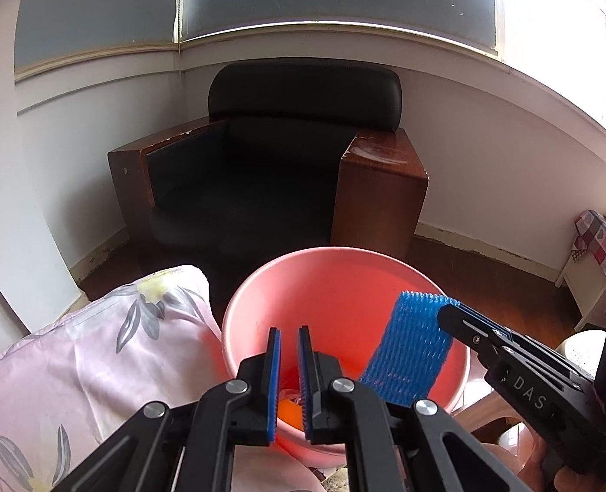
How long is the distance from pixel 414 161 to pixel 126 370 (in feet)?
2.12

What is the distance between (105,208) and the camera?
1019mm

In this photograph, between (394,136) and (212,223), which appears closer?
(212,223)

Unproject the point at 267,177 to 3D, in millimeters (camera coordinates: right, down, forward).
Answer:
(-123, -246, 929)

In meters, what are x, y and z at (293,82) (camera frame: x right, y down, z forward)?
(-0.028, -0.655, 0.924)

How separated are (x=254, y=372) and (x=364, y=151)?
577 mm

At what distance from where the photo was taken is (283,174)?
96.1cm

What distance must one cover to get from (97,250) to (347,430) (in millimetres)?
1373

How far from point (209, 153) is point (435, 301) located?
3.175 feet

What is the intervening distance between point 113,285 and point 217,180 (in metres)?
0.63

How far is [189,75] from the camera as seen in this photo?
1204 mm

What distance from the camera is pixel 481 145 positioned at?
949mm

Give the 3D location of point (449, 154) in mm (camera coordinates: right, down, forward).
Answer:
(666, -428, 1034)

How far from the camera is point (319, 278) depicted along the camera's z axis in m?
0.32

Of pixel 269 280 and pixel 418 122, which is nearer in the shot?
pixel 269 280

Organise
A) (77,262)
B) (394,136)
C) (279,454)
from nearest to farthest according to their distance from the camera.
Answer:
(279,454), (394,136), (77,262)

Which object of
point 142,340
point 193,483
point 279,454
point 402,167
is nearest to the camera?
point 193,483

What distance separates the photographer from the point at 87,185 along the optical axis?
888 mm

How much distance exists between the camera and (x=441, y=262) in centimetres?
116.1

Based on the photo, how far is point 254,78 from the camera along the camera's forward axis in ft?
3.12

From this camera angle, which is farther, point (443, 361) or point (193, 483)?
point (443, 361)

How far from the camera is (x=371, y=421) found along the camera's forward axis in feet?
0.19

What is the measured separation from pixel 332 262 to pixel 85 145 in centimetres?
118.8
